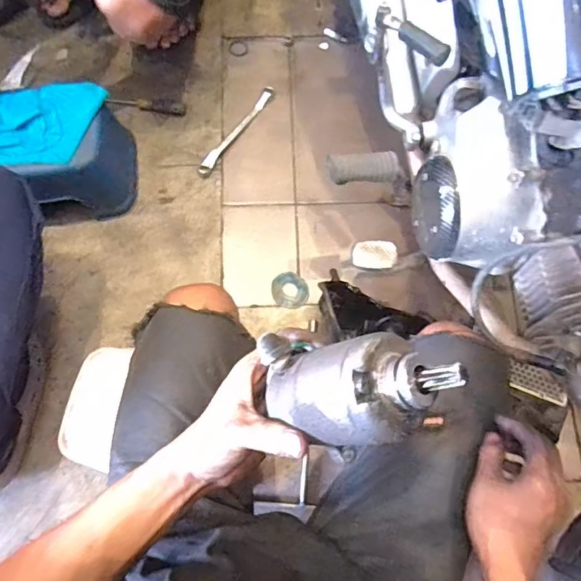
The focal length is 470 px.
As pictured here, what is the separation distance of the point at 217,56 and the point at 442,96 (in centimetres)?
60.1

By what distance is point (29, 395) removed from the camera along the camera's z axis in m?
0.814

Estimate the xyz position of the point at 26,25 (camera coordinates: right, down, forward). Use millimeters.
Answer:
(-595, -597, 1066)

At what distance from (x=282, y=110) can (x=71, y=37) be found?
0.476 metres

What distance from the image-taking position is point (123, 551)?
36.5 centimetres

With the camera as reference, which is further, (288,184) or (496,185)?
(288,184)

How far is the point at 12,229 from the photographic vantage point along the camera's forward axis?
24.45 inches

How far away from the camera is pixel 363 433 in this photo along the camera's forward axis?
0.261m

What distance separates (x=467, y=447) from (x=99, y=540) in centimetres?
34.7

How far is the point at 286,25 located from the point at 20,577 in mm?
1106

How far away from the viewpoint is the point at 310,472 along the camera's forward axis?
802mm

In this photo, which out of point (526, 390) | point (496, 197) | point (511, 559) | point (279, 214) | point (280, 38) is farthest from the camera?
point (280, 38)

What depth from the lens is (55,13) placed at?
1.021 m

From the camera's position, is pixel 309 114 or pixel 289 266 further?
pixel 309 114

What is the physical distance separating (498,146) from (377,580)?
47.2 centimetres

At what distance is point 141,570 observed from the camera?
0.467 meters

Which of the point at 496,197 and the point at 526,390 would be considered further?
the point at 526,390

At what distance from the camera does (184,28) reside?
1.030 m

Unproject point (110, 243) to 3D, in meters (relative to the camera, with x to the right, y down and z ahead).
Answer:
(-0.348, -0.090, 0.913)

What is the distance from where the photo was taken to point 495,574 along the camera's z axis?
0.390m

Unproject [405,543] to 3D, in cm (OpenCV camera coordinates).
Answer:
(11.0, 24.2, 45.3)

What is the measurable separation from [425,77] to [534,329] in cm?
37.2

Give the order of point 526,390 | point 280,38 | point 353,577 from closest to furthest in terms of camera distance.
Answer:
point 353,577
point 526,390
point 280,38
